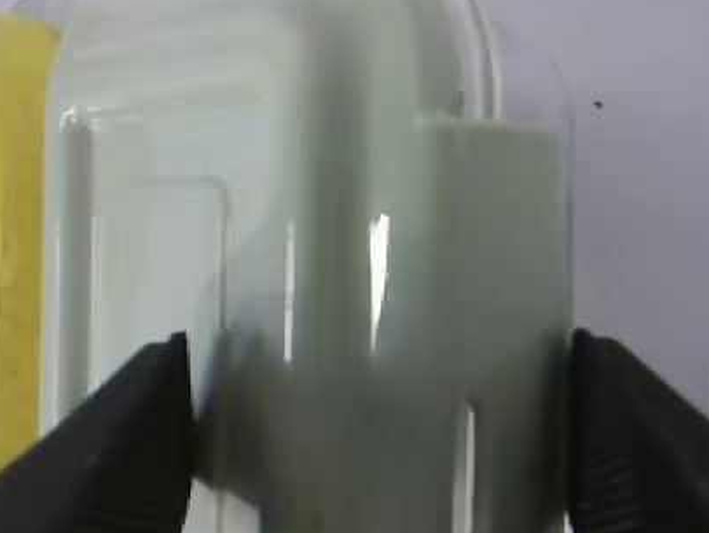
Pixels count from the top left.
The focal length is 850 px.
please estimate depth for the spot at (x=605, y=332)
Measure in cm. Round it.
Somewhere near 15 cm.

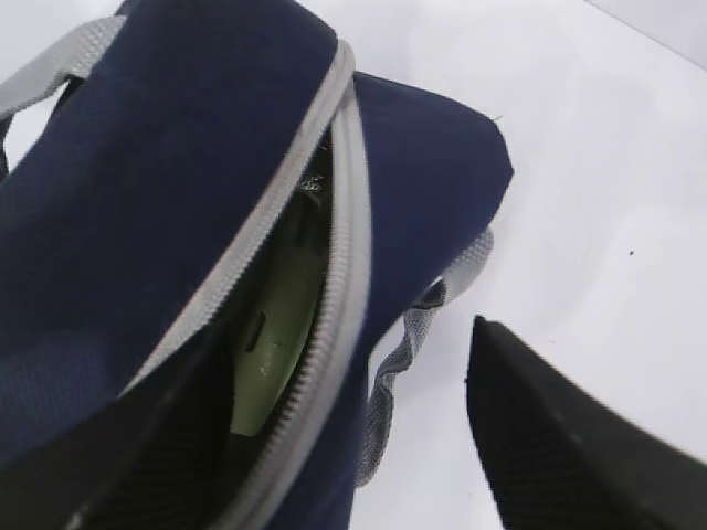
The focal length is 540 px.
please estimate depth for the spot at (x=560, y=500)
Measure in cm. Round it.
Somewhere near 7 cm.

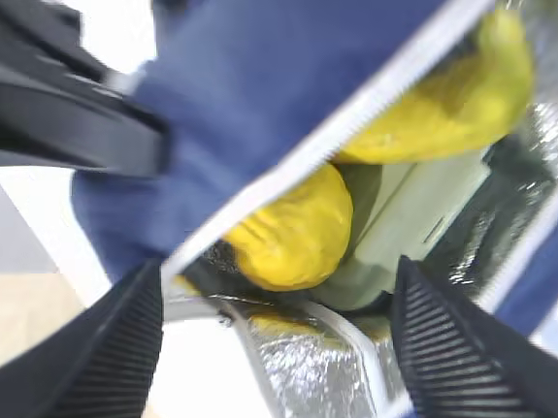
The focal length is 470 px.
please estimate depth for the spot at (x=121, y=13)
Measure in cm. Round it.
Somewhere near 41 cm.

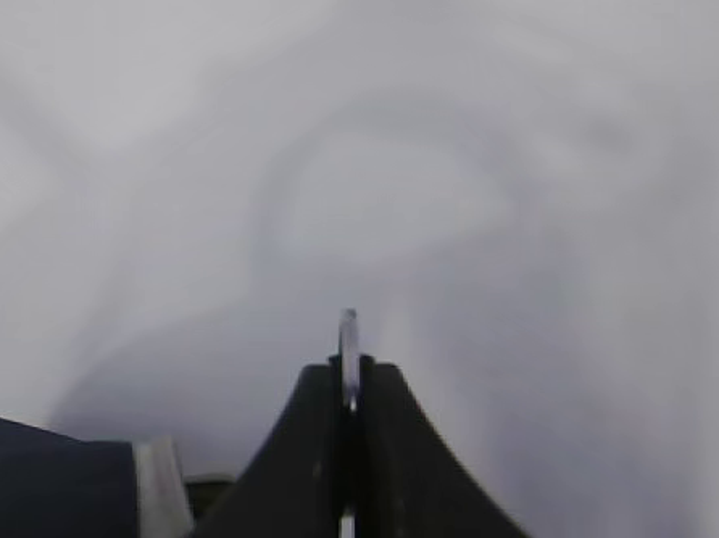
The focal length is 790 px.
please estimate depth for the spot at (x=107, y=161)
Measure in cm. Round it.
Somewhere near 36 cm.

